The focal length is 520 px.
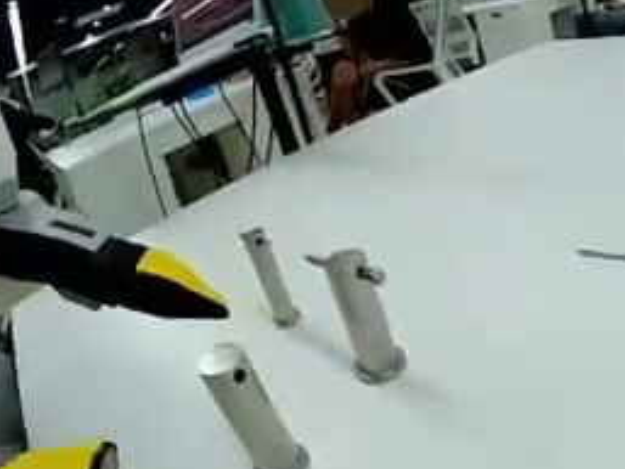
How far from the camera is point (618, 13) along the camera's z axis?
299.0cm

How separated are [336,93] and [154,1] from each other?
12.813 feet

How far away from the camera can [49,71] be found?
474.1 centimetres

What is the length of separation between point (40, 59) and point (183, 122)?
12.777 ft

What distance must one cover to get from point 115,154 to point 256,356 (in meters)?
1.871

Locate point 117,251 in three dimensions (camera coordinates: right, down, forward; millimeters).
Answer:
(-94, 8, 236)

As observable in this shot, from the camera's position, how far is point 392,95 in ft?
7.563

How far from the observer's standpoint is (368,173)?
543mm

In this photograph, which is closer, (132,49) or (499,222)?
(499,222)

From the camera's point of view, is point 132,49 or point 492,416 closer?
point 492,416

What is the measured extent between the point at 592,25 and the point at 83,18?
4960mm

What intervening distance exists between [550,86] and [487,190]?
0.375 m

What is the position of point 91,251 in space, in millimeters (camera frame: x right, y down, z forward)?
(-106, 8, 230)

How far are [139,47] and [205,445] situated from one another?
18.385 feet

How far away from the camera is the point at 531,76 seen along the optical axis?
29.92 inches

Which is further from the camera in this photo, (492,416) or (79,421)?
(79,421)

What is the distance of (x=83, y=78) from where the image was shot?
4883 millimetres

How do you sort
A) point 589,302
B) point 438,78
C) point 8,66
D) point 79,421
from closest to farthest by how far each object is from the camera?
point 589,302, point 79,421, point 438,78, point 8,66

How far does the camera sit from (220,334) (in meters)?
0.336

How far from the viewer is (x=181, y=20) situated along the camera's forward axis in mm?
916

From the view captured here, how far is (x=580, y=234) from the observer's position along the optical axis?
0.298 m

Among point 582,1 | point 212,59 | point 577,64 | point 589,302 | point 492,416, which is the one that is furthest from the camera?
point 582,1

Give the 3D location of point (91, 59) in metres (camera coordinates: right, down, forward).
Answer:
(-2.391, -1.834, 4.927)
